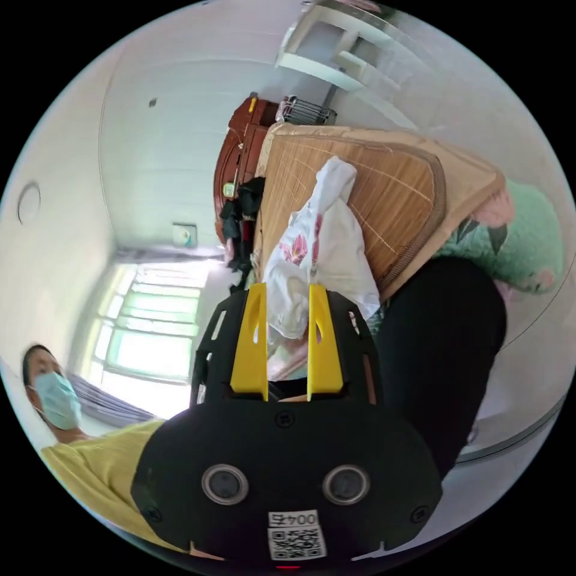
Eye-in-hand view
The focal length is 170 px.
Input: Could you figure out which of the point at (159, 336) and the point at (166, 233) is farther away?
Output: The point at (166, 233).
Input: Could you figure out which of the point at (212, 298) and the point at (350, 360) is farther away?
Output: The point at (212, 298).
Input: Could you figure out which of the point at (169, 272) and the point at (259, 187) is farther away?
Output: The point at (169, 272).
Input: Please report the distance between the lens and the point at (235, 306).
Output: Close to 0.3 ft.
